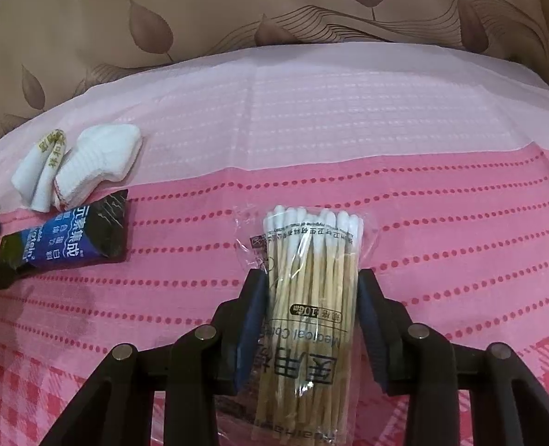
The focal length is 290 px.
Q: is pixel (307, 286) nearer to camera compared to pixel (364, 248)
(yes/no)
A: Yes
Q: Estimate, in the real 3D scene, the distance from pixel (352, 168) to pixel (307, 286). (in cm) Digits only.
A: 9.0
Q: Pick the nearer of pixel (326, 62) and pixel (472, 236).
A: pixel (472, 236)
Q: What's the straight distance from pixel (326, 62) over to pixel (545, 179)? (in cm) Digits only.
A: 23.1
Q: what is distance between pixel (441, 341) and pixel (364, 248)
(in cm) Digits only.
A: 7.1
